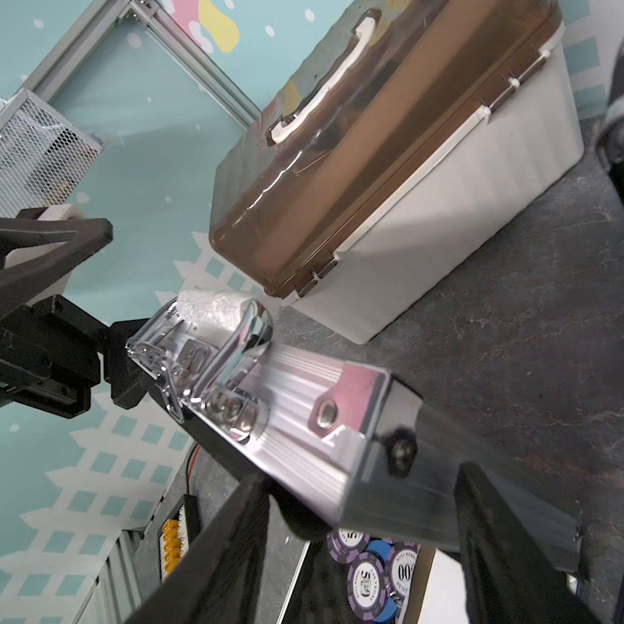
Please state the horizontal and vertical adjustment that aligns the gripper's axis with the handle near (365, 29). It needs 5 millimeters to the right and 152 millimeters up.
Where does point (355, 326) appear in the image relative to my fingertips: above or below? In the image, point (355, 326) is above the fingertips.
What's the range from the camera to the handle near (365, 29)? Roughly 308 millimeters.
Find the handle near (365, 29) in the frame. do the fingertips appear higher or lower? In the frame, the fingertips appear lower than the handle near (365, 29).
